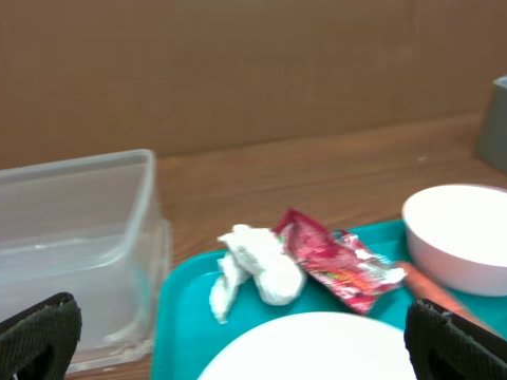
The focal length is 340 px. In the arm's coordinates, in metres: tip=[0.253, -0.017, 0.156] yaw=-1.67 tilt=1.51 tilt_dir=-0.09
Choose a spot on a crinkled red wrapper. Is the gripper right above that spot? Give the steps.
Crinkled red wrapper: pixel (338, 260)
Where the gripper would land: below the image
Gap right in the image ~ 0.075 m
Gap up in the image ~ 0.179 m
Image right, in the arm's axes = (cos(yaw), sin(yaw)) = (cos(-1.67), sin(-1.67)) = (-0.099, -0.995)
Image up, in the arm's axes = (-sin(yaw), cos(yaw)) = (0.995, -0.099)
Move = gap right * image right + gap up * image up = 0.075 * (-0.099, -0.995) + 0.179 * (0.995, -0.099) = (0.171, -0.092) m
Goal = tip + move = (0.253, -0.017) + (0.171, -0.092) = (0.424, -0.109) m
Distance to move = sqrt(0.171**2 + (-0.092)**2) = 0.194 m
Lined up (within 0.02 m)? 0.194 >= 0.02, so no
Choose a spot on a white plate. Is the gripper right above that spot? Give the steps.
White plate: pixel (307, 346)
Where the gripper would land: below the image
Gap right in the image ~ 0.033 m
Gap up in the image ~ 0.096 m
Image right, in the arm's axes = (cos(yaw), sin(yaw)) = (cos(-1.67), sin(-1.67)) = (-0.099, -0.995)
Image up, in the arm's axes = (-sin(yaw), cos(yaw)) = (0.995, -0.099)
Move = gap right * image right + gap up * image up = 0.033 * (-0.099, -0.995) + 0.096 * (0.995, -0.099) = (0.092, -0.042) m
Goal = tip + move = (0.253, -0.017) + (0.092, -0.042) = (0.345, -0.059) m
Distance to move = sqrt(0.092**2 + (-0.042)**2) = 0.101 m
Lined up (within 0.02 m)? 0.101 >= 0.02, so no
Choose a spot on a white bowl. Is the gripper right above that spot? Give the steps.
White bowl: pixel (488, 241)
Where the gripper would land: below the image
Gap right in the image ~ 0.219 m
Gap up in the image ~ 0.192 m
Image right, in the arm's axes = (cos(yaw), sin(yaw)) = (cos(-1.67), sin(-1.67)) = (-0.099, -0.995)
Image up, in the arm's axes = (-sin(yaw), cos(yaw)) = (0.995, -0.099)
Move = gap right * image right + gap up * image up = 0.219 * (-0.099, -0.995) + 0.192 * (0.995, -0.099) = (0.169, -0.237) m
Goal = tip + move = (0.253, -0.017) + (0.169, -0.237) = (0.422, -0.254) m
Distance to move = sqrt(0.169**2 + (-0.237)**2) = 0.291 m
Lined up (within 0.02 m)? 0.291 >= 0.02, so no
